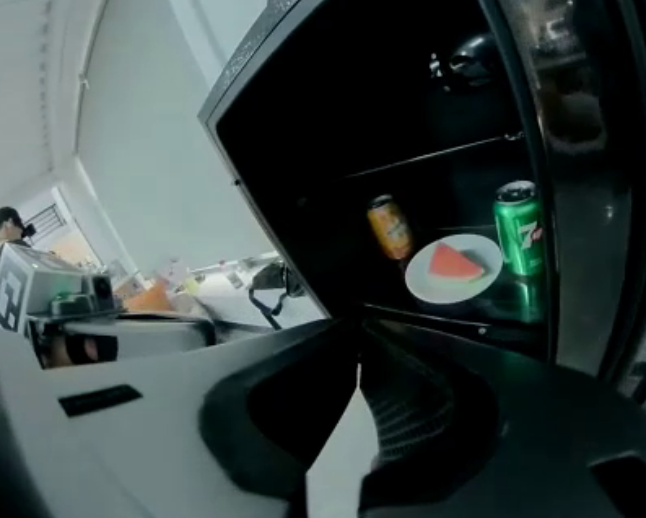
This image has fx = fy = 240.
Estimate the camera's range to the spot at [236, 179].
=> The spot at [236, 179] sits about 32.4 cm away.
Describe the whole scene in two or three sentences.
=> A gripper is in front of an open, dark cabinet with shelves, where two drink cans stand near a plate holding a red wedge that looks like watermelon. To the left is a bright room with pale walls, a cluttered surface, and part of a person wearing a dark cap at the far edge.
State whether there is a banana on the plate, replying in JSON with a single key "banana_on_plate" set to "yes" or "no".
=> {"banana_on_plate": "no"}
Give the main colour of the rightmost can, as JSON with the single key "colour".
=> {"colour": "green"}
